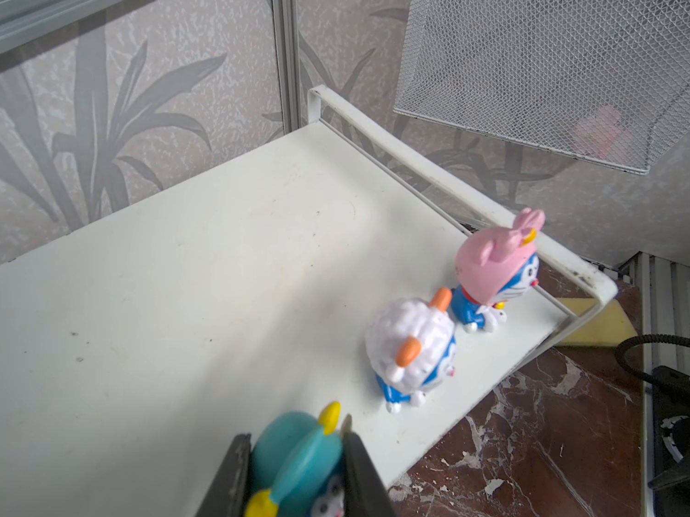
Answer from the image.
**If this photo were flipped left-to-right, would the teal-hat figurine at [292, 471] appear to the left or right of the white-hat figurine at [410, 349]?**
Right.

**A curtain is raised over the photo from its bottom edge. Which of the pink-hat figurine at [490, 273] or the teal-hat figurine at [292, 471] gets covered first?**
The teal-hat figurine.

**Which direction, right or left, do you sweep the pink-hat figurine at [490, 273] to get it farther from the gripper, as the camera sees it?**
Right.

**In a horizontally flipped copy of this image, which side of the pink-hat figurine at [490, 273] would the teal-hat figurine at [292, 471] be on, left or right?**
Right.

**At a constant speed, which of the pink-hat figurine at [490, 273] or the teal-hat figurine at [292, 471] would the camera reach sooner if heading straight for it?**
The teal-hat figurine.

